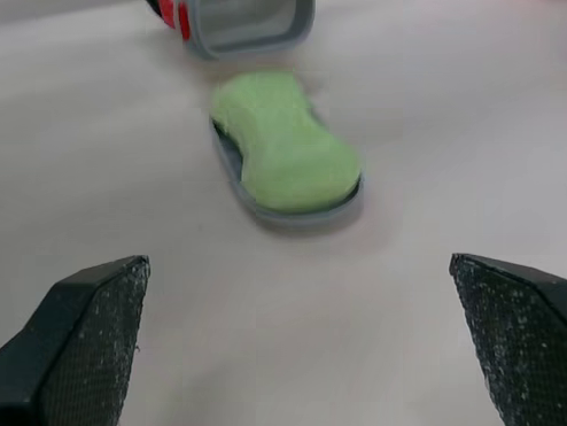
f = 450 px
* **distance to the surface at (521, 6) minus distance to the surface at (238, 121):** 0.175 m
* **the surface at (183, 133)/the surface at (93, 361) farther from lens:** the surface at (183, 133)
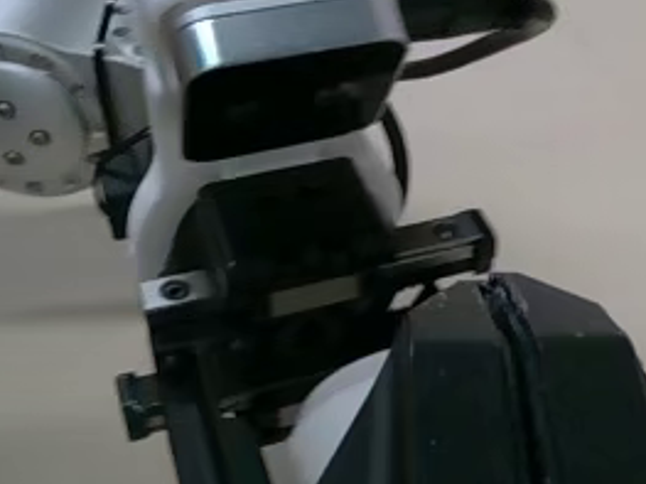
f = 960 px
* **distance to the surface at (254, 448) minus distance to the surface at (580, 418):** 0.113 m
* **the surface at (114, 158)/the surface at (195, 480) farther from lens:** the surface at (114, 158)
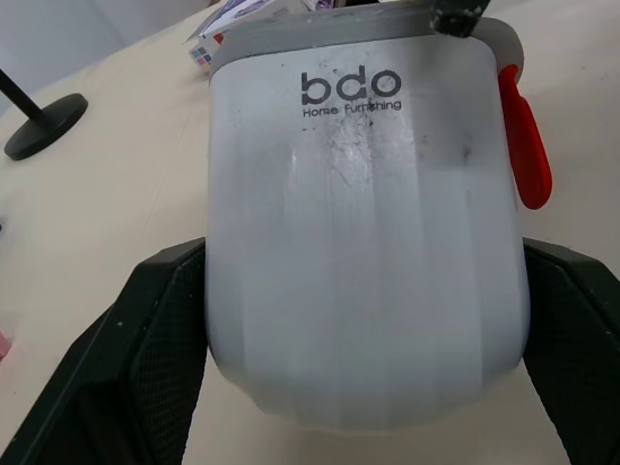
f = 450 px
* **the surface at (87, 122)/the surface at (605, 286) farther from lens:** the surface at (87, 122)
